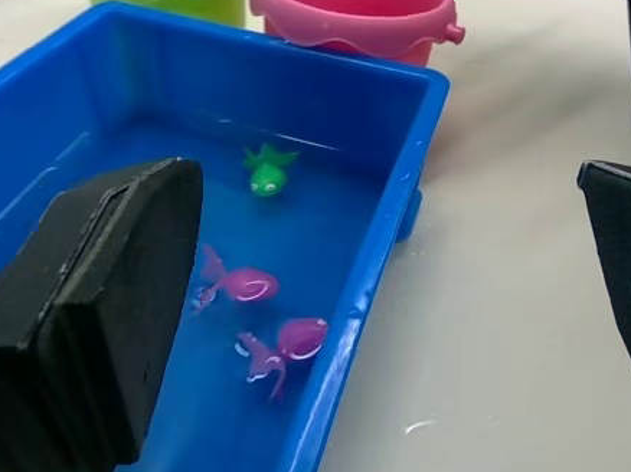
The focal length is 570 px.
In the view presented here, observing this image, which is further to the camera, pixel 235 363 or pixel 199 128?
pixel 199 128

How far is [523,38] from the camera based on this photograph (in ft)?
1.531

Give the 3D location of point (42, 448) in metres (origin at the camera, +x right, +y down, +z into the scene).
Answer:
(-0.029, 0.023, 0.064)

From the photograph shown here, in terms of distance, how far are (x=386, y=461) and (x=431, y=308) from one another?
7.6 centimetres

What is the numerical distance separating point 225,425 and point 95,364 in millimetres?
168

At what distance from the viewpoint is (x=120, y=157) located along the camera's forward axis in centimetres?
33.5

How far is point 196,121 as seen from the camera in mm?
342

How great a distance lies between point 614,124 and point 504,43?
12.0cm

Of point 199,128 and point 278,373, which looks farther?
point 199,128

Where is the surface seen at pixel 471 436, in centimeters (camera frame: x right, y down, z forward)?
(6.4, 8.2, 23.0)

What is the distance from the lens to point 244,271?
0.870ft

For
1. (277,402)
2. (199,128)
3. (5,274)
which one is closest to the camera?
(5,274)

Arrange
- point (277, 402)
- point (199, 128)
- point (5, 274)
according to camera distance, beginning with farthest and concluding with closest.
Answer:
point (199, 128), point (277, 402), point (5, 274)

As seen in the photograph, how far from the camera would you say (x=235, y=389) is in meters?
0.229

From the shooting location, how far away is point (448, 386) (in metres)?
0.243

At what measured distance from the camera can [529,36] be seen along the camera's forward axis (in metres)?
0.469

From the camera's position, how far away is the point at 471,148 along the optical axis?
358mm

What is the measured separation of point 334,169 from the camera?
0.326m

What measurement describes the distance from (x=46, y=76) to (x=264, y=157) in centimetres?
11.5

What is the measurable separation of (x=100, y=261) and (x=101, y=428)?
0.81 inches

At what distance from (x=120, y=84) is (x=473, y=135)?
221 millimetres

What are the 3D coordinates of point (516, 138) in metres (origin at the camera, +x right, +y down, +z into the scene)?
(0.135, -0.066, 0.369)

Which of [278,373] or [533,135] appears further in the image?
[533,135]
